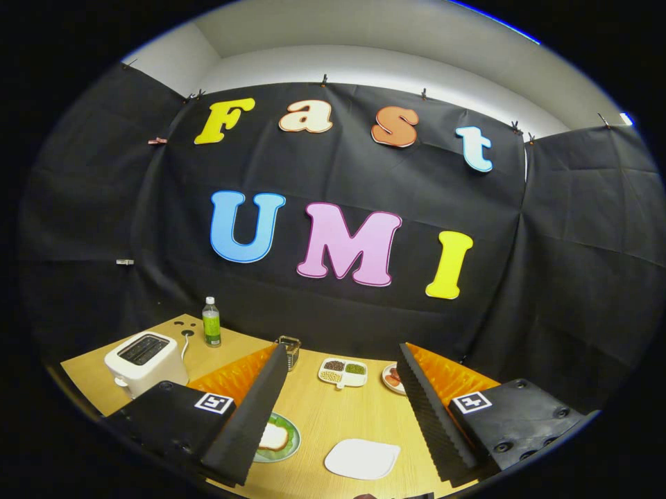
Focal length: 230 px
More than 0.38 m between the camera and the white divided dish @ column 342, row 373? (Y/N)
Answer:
Y.
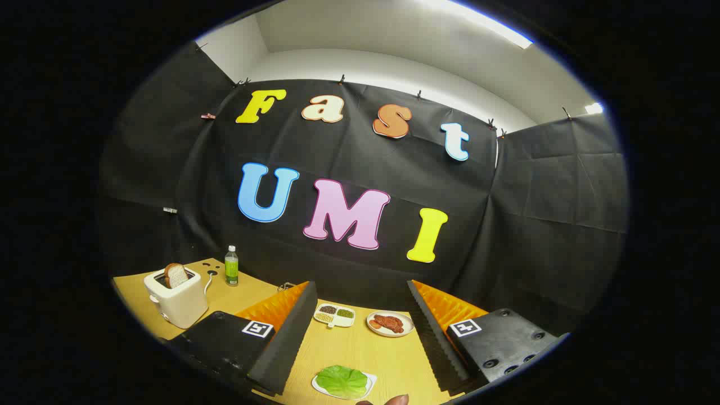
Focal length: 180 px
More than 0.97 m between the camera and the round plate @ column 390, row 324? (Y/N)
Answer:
N.
